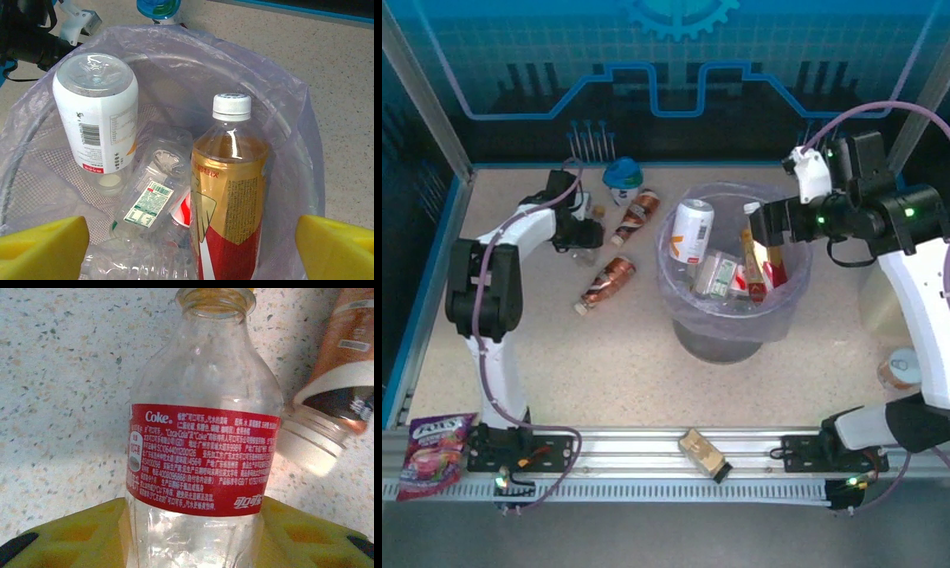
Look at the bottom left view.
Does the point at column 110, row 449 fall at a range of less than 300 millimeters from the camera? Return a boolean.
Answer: true
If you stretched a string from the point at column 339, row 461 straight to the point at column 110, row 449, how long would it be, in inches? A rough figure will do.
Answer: approximately 6 inches
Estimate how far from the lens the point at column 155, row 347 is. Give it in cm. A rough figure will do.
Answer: approximately 13 centimeters
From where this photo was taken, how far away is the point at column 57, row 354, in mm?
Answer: approximately 121 millimeters
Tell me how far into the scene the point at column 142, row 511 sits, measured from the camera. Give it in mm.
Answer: approximately 71 millimeters
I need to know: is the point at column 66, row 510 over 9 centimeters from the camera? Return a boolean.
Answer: true
